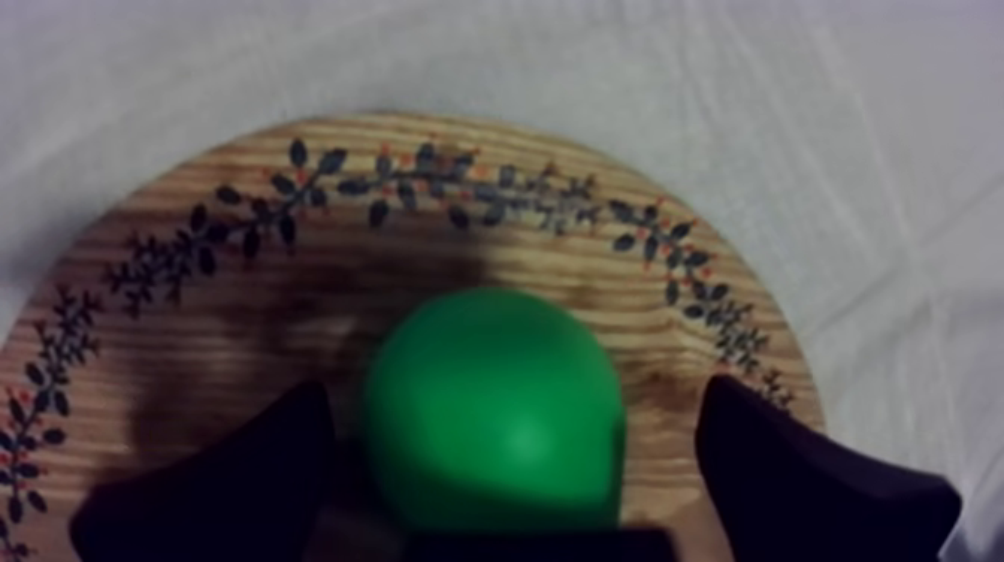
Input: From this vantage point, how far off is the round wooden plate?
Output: 15.4 cm
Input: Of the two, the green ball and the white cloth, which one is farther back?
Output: the white cloth
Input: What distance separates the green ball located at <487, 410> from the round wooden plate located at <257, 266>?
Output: 8.3 cm
